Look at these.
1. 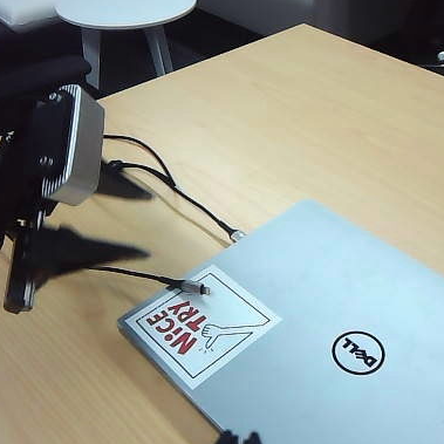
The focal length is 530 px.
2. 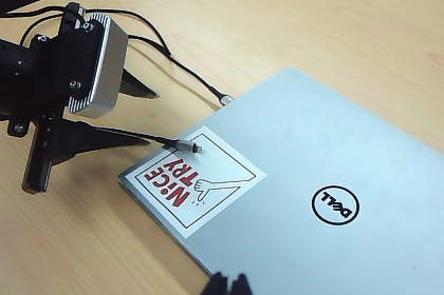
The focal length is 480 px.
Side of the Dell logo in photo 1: right.
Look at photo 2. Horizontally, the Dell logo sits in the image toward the right.
